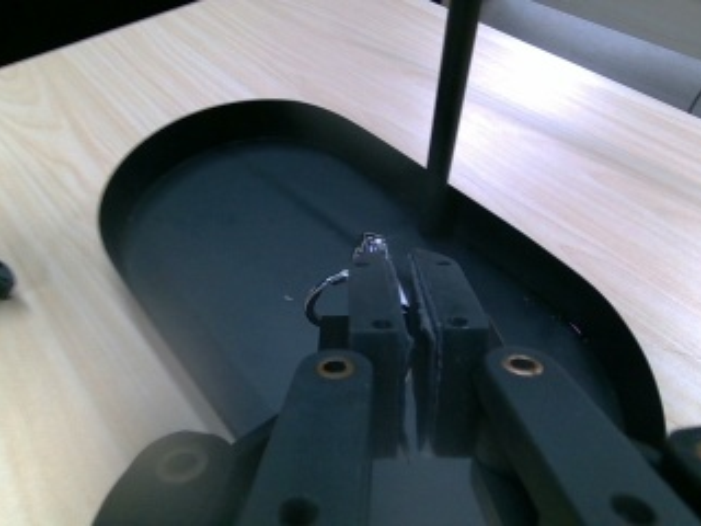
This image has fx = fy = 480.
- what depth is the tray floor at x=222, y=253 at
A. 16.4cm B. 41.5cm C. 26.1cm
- C
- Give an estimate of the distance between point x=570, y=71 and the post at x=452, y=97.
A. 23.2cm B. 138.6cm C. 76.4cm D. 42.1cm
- A
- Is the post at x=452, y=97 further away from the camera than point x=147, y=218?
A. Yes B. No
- B
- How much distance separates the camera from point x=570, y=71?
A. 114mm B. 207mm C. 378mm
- C
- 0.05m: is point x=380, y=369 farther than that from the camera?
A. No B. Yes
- B
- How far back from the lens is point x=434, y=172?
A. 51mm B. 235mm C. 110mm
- B
